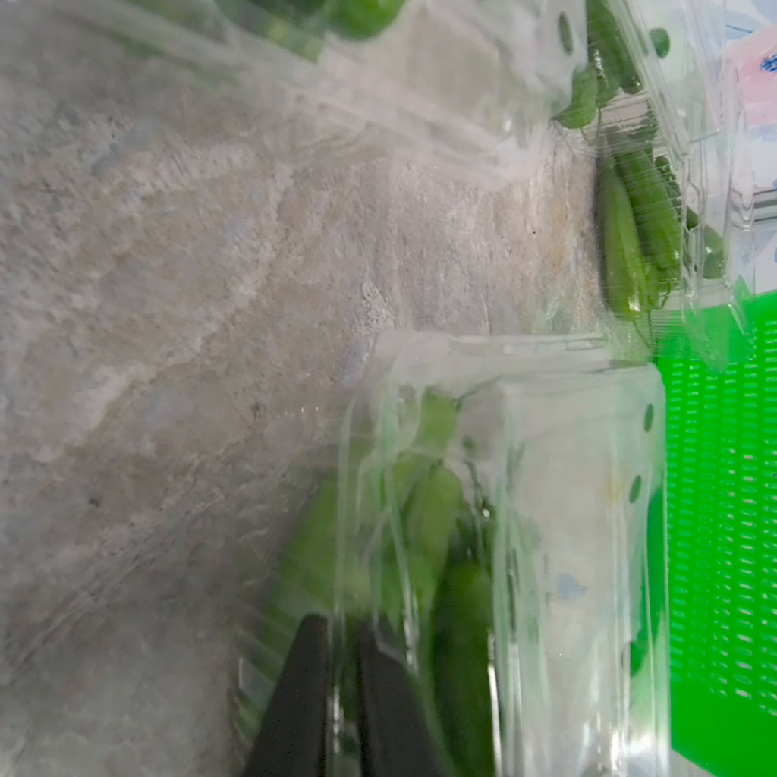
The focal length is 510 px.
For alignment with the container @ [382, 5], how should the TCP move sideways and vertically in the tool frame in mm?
8 right and 100 up
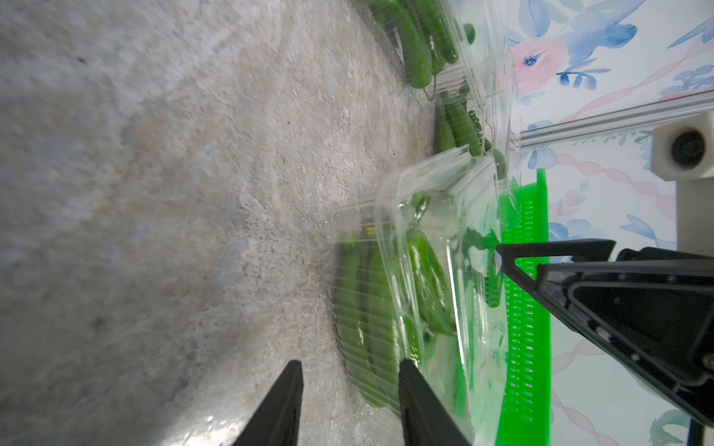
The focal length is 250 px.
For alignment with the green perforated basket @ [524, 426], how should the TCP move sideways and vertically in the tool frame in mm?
181 right and 204 down
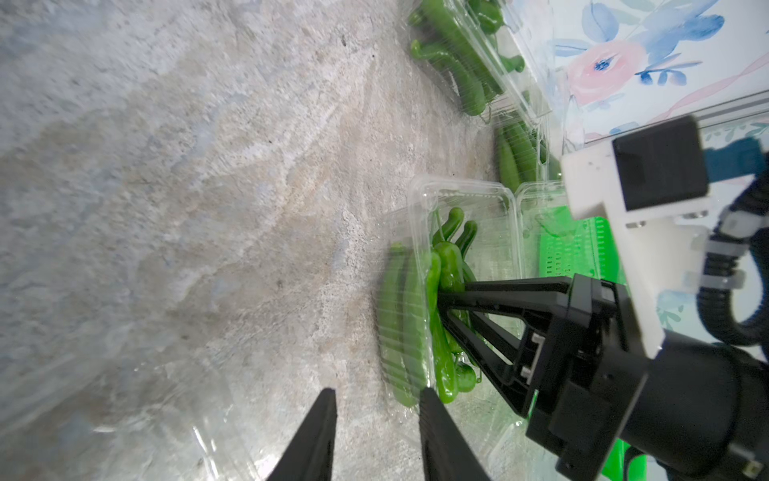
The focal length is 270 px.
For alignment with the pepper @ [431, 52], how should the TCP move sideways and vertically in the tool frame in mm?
44 right and 121 up
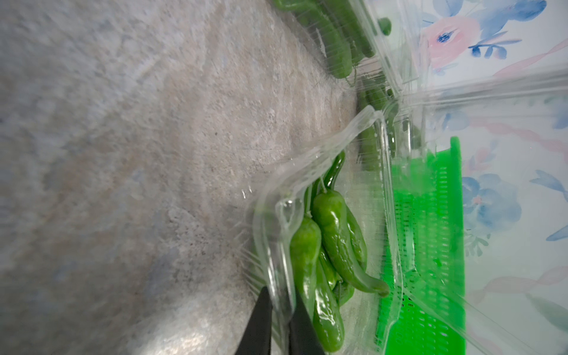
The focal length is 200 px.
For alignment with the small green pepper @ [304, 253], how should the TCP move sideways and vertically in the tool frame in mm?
13 right and 10 up
